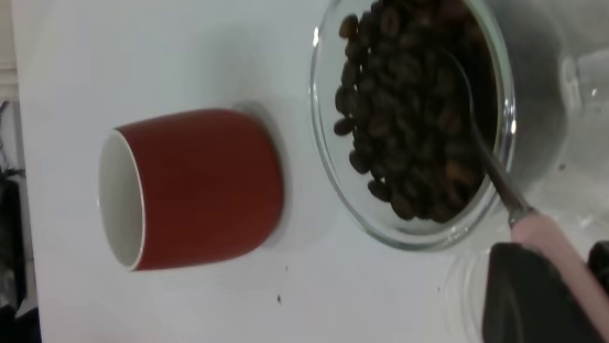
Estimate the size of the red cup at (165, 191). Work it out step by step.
Physical size ≈ 11.7 cm
Opposite edges: (99, 201), (281, 175)
Size in pixels = √((281 - 99)² + (201 - 175)²) = 184 px
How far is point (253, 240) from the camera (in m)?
0.406
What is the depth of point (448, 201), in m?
0.203
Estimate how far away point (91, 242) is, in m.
0.760
